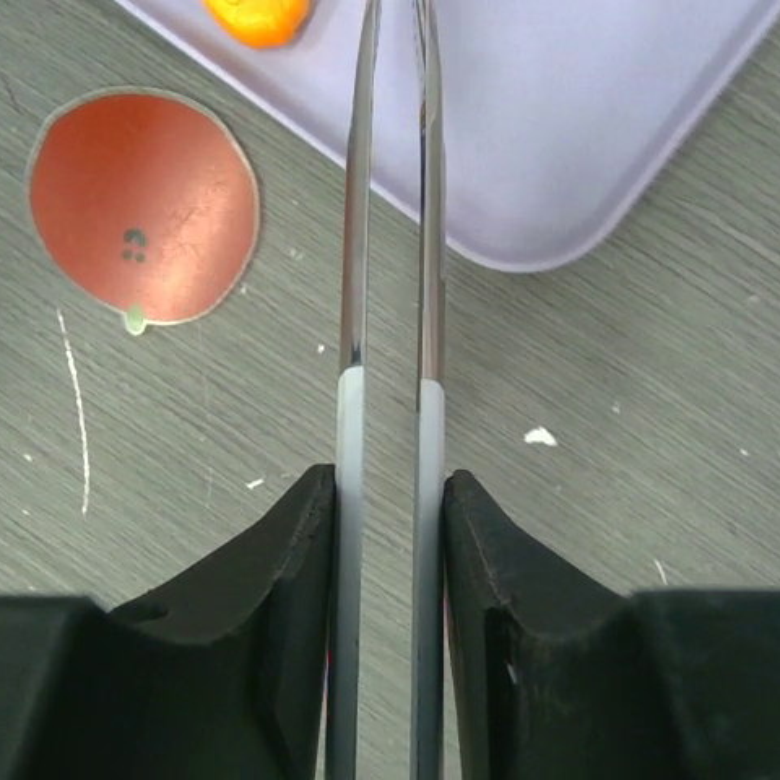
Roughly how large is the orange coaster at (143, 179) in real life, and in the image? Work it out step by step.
Real size ≈ 8.8 cm
Edge pixels: (57, 112), (232, 287)
Size in the image = √((232 − 57)² + (287 − 112)²) = 247 px
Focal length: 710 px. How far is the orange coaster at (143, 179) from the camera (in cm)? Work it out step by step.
Depth = focal length × real size ÷ size in the image = 710 × 8.8 ÷ 247 = 25.3 cm
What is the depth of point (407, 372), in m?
0.25
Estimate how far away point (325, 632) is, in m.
0.12
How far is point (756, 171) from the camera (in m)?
0.22
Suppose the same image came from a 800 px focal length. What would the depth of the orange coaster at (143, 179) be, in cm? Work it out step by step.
Depth = focal length × real size ÷ size in the image = 800 × 8.8 ÷ 247 = 28.5 cm
